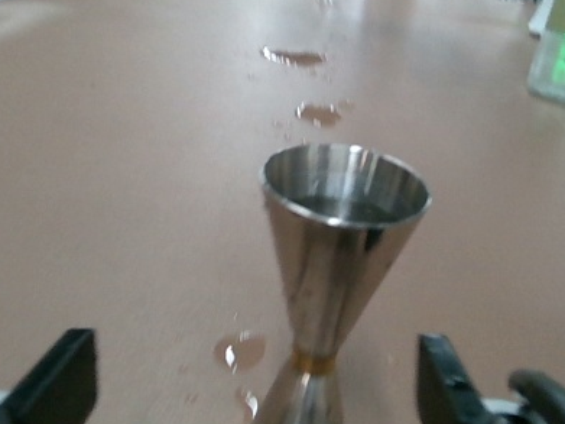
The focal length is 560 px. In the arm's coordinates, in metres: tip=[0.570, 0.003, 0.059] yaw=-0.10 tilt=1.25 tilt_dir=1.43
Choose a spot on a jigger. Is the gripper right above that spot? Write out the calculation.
Jigger: at (343, 259)
Going straight down, the gripper lands: below the picture
Gap right in the picture ≈ 0.020 m
Gap up in the picture ≈ 0.000 m
Picture right, in the arm's axes = (cos(yaw), sin(yaw)) = (cos(-0.10), sin(-0.10)) = (0.995, -0.100)
Picture up, in the arm's axes = (-sin(yaw), cos(yaw)) = (0.100, 0.995)
Move = gap right * picture right + gap up * picture up = 0.020 * (0.995, -0.100) + 0.000 * (0.100, 0.995) = (0.020, -0.002) m
Target = tip + move = (0.570, 0.003) + (0.020, -0.002) = (0.590, 0.001) m
Distance to move = sqrt(0.020^2 + (-0.002)^2) = 0.02010 m
Lined up (within 0.02 m)? 0.02010 >= 0.02, so no
